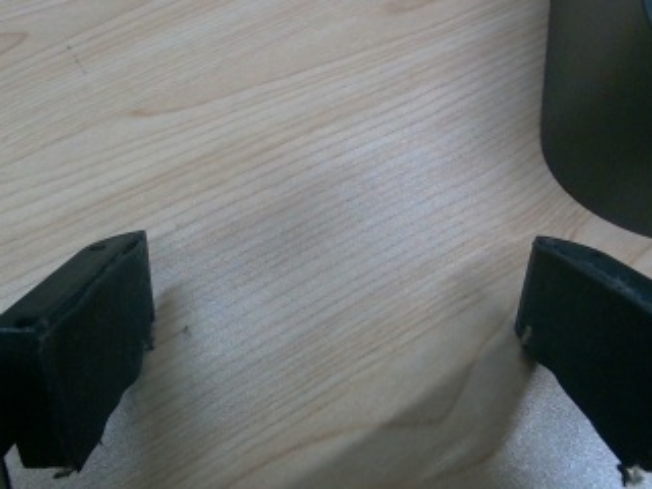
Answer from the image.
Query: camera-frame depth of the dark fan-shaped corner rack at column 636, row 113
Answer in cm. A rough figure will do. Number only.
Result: 13
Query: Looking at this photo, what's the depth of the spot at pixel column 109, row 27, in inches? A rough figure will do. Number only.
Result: 7
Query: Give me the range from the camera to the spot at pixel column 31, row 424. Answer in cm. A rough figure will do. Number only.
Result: 6
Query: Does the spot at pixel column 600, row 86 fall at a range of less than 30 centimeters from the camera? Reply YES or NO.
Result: YES.
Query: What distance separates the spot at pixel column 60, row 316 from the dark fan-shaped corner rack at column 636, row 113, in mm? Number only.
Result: 148
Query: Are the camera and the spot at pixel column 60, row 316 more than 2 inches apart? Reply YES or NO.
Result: YES.
